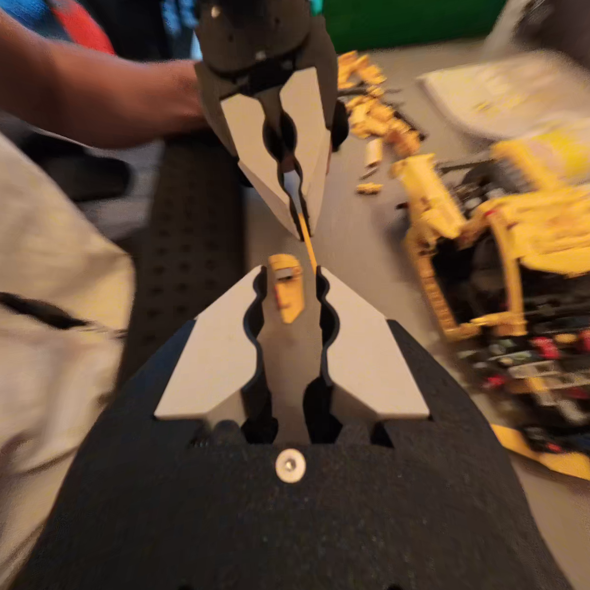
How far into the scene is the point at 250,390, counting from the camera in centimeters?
~6.9 centimetres.
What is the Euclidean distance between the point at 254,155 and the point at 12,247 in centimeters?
~18.9 centimetres.
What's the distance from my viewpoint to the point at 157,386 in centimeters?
~7.0 centimetres.
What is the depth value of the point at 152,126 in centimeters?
~28.8 centimetres.
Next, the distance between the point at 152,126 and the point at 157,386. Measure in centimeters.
~33.6 centimetres.
